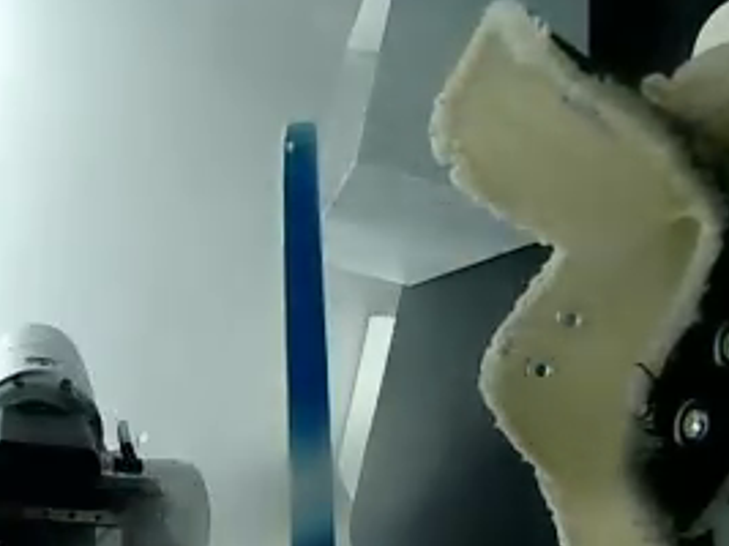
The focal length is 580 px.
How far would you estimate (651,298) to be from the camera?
154 millimetres

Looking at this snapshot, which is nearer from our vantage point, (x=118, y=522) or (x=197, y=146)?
(x=118, y=522)

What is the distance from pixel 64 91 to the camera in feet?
4.90

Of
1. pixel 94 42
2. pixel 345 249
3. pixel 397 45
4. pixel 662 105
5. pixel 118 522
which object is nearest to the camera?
pixel 662 105

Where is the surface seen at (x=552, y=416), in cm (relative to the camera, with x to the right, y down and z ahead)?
(5.6, 4.1, 16.0)

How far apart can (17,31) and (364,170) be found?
1743mm

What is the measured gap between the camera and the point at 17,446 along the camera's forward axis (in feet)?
0.83

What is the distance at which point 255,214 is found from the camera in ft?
5.14

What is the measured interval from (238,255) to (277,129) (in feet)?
1.23

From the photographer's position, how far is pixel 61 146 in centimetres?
148.5

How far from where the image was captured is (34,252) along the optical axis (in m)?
1.45

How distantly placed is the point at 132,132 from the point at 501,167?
157.5 centimetres

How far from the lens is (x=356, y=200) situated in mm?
390

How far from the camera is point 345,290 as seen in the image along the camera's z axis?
161.4 centimetres

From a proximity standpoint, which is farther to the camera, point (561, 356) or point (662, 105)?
point (561, 356)

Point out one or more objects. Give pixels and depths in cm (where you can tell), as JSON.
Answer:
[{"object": "insole", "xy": [301, 514]}, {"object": "white shoe", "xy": [727, 348], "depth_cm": 10.1}]

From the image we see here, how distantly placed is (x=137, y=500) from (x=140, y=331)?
1.31m

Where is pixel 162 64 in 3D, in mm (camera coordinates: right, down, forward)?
(-572, -633, 1541)
